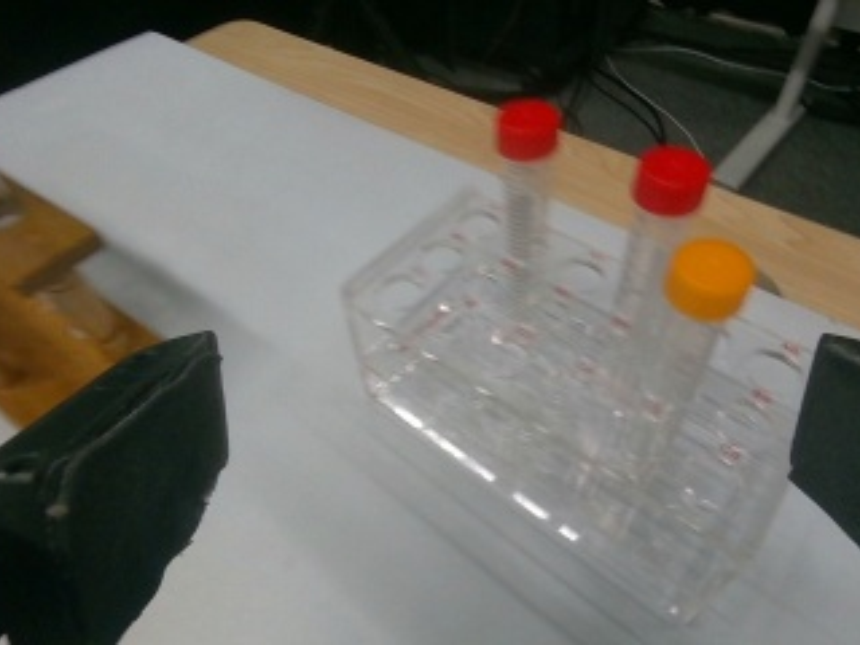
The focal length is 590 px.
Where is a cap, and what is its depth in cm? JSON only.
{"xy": [710, 264], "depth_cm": 14.7}
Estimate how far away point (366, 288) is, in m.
0.217
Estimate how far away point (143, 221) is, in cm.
36.3
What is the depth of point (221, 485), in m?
0.245
